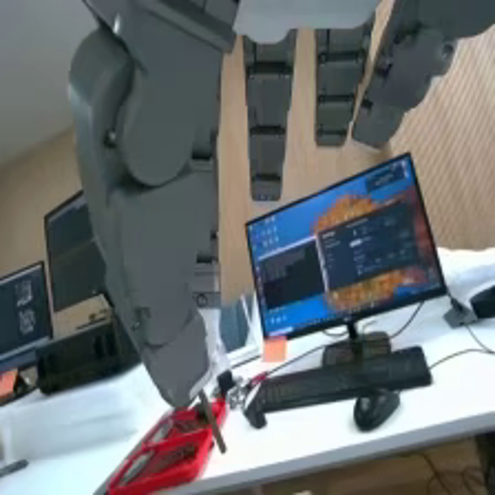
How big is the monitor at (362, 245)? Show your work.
Physical span ≈ 54.3 cm
Edges: (254, 283), (427, 223)
Apparent span = √((427 - 254)² + (283 - 223)²) = 183 px
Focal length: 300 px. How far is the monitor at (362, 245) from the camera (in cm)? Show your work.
Distance = focal length × physical span / apparent span = 300 × 54.3 / 183 = 89.0 cm
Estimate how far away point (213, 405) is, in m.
0.85
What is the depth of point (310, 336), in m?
1.23
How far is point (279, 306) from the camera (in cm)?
100.2
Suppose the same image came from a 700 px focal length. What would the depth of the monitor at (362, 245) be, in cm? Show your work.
Distance = focal length × physical span / apparent span = 700 × 54.3 / 183 = 207.7 cm
